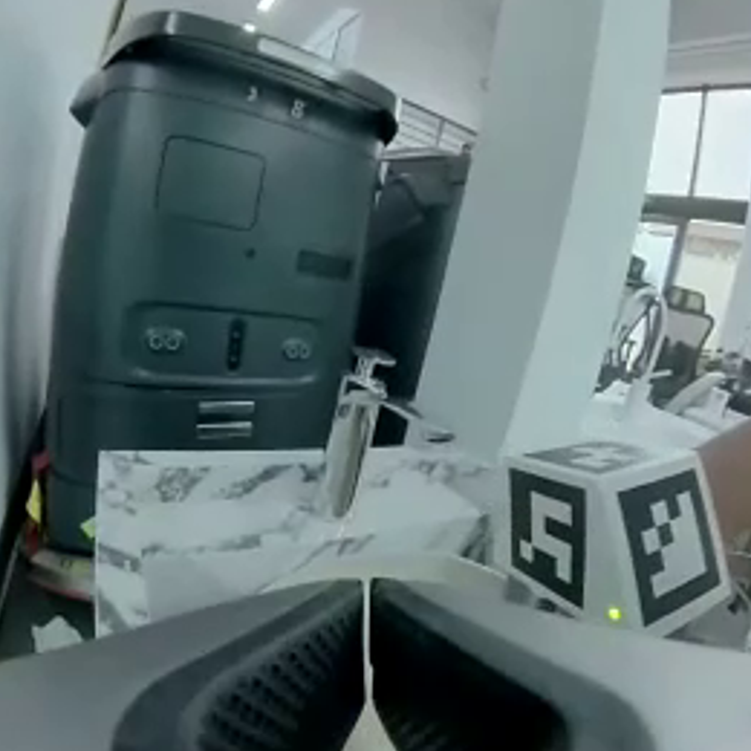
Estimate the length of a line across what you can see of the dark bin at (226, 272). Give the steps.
Actual size ≈ 53.6 cm
Edges: (59, 276), (358, 302)
Size in the image = √((358 − 59)² + (302 − 276)²) = 300 px
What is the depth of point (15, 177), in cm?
63.6
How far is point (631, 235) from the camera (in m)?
0.69
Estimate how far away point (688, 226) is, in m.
4.71
